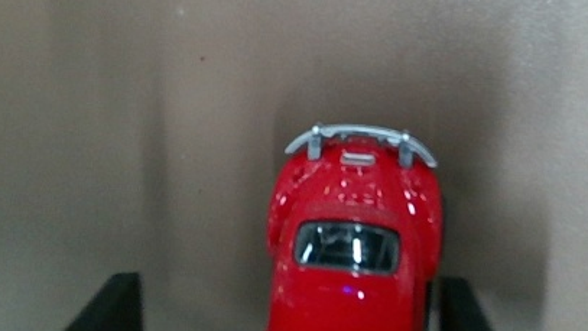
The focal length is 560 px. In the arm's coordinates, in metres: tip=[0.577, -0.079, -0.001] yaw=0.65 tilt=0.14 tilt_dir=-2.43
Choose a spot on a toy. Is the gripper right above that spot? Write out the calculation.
Toy: pixel (351, 321)
Where the gripper would land: (296, 295)
Gap right in the picture ~ 0.021 m
Gap up in the picture ~ 0.016 m (as if seen from straight overhead; perspective puts the point's pixel below the landing spot)
Picture right, in the arm's axes = (cos(yaw), sin(yaw)) = (cos(0.65), sin(0.65)) = (0.796, 0.605)
Picture up, in the arm's axes = (-sin(yaw), cos(yaw)) = (-0.605, 0.796)
Move = gap right * picture right + gap up * picture up = 0.021 * (0.796, 0.605) + 0.016 * (-0.605, 0.796) = (0.007, 0.025) m
Goal = tip + move = (0.577, -0.079) + (0.007, 0.025) = (0.584, -0.054) m
Length of the move = sqrt(0.007**2 + 0.025**2) = 0.026 m
Lined up (within 0.02 m)? 0.026 >= 0.02, so no
